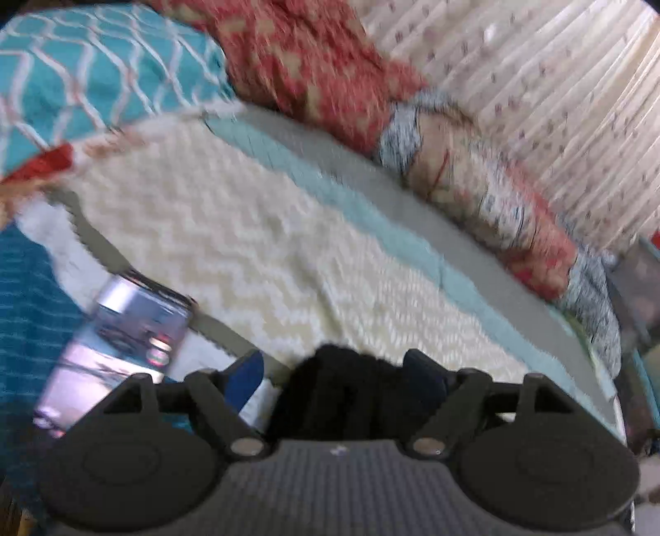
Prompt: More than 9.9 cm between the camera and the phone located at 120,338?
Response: Yes

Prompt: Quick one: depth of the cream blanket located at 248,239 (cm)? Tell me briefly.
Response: The cream blanket located at 248,239 is at a depth of 30.0 cm.

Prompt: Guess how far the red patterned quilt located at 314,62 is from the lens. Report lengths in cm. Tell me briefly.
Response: The z-distance from the camera to the red patterned quilt located at 314,62 is 55.0 cm.

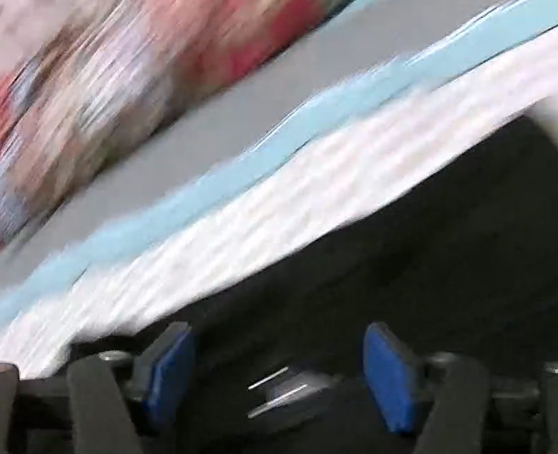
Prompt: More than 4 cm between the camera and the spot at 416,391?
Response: Yes

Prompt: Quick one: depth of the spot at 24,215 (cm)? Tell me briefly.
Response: The spot at 24,215 is at a depth of 83.1 cm.

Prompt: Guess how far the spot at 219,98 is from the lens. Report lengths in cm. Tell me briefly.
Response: The z-distance from the camera to the spot at 219,98 is 73.6 cm.

